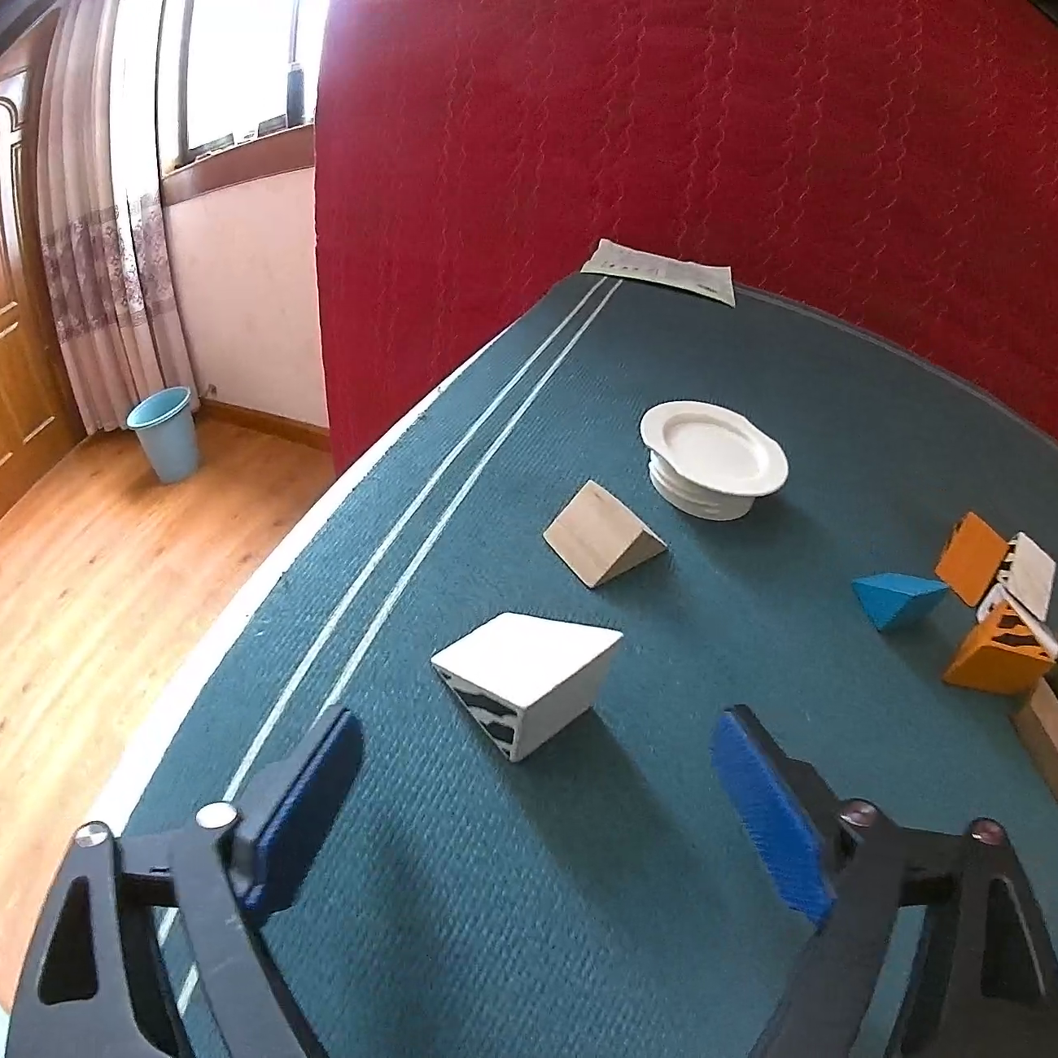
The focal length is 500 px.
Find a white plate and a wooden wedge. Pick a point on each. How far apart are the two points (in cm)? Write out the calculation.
White plate: at (714, 464), depth ≈ 19.4 cm
Wooden wedge: at (600, 545), depth ≈ 17.1 cm
Gap across the image ≈ 6.2 cm
Depth gap = 19.4 − 17.1 = 2.3 cm
Distance = √(gap across the image² + depth gap²) = √(6.2² + 2.3²) = 6.6 cm
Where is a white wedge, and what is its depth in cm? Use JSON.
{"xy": [530, 679], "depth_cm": 10.9}
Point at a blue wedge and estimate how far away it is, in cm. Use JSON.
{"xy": [898, 598], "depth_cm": 15.5}
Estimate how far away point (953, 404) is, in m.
0.34
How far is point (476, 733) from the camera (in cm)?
13.7
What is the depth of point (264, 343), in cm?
118.0
